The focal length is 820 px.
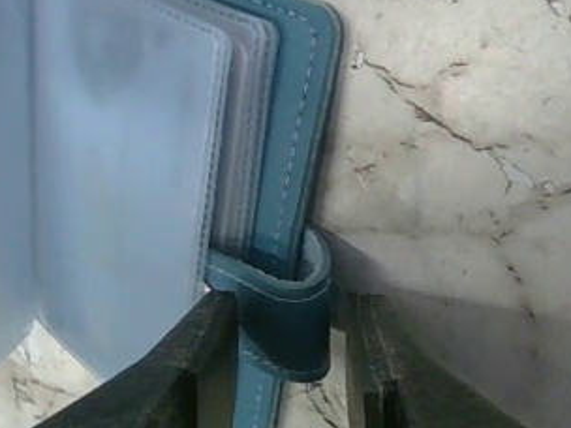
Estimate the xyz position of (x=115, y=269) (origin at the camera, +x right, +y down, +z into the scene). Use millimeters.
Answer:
(-37, 12, 181)

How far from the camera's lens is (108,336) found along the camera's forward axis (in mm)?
193

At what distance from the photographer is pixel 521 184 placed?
0.412 feet

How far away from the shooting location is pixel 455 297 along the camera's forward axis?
0.141 meters

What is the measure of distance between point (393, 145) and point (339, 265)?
1.12 inches

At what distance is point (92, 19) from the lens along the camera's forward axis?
159mm

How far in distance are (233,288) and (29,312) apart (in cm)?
7.6

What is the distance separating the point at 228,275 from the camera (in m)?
0.154

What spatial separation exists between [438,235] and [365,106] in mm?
25

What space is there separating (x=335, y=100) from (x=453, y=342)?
4.8 centimetres

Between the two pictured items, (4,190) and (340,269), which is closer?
(340,269)

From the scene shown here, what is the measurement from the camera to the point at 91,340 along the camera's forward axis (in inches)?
7.80

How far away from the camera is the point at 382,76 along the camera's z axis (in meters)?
0.135

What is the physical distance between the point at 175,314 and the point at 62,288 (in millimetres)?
40

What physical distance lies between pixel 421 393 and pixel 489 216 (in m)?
0.045

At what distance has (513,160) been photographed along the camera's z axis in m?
0.125

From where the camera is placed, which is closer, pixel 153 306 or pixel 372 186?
pixel 372 186

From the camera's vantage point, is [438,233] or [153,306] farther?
[153,306]

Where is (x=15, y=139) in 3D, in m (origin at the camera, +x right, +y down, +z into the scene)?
(-0.059, -0.016, 0.183)

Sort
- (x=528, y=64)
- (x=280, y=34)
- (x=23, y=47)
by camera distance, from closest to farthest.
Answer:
(x=528, y=64) → (x=280, y=34) → (x=23, y=47)

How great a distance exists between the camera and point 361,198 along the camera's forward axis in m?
0.146

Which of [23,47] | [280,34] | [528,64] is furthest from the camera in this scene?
[23,47]

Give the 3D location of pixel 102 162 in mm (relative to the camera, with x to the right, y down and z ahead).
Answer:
(-38, -11, 172)
